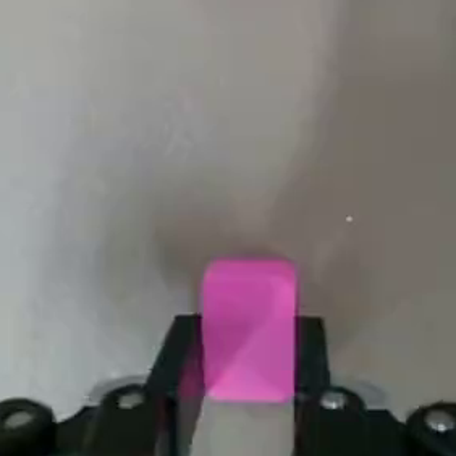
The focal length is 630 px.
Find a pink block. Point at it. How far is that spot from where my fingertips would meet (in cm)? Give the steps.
Where the fingertips would meet: at (250, 349), depth ≈ 15.6 cm
Pink block: at (246, 291), depth ≈ 14.8 cm
Forward = object depth - fingertip depth = 14.8 - 15.6 = -0.8 cm
Right of the fingertips ≈ -0.1 cm
Down from the fingertips ≈ -1.6 cm
Distance = √(forward² + right² + down²) = √((-0.8)² + (-0.1)² + (-1.6)²) = 1.8 cm
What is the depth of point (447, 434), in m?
0.098
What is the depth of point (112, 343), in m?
0.168
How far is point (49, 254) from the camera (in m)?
0.165
